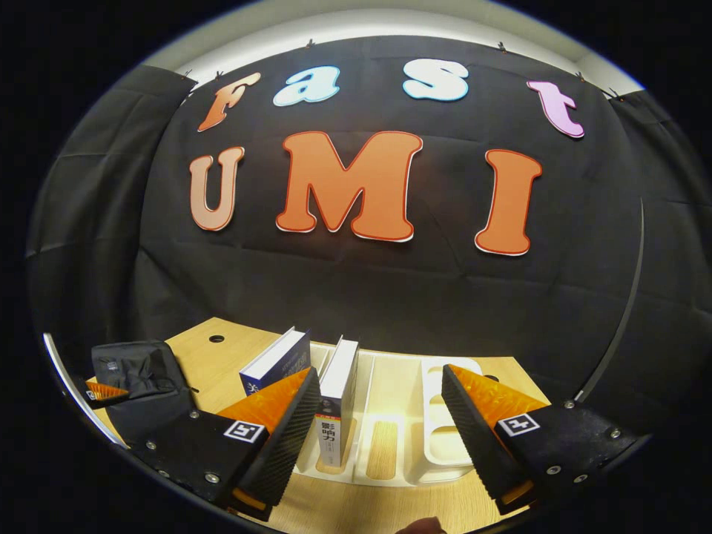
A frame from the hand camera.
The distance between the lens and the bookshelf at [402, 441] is 316 mm.
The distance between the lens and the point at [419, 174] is 546 mm.
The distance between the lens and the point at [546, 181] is 458 mm.
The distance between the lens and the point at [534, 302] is 545 mm.
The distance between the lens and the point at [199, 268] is 796 mm.
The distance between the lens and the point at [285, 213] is 655 mm.
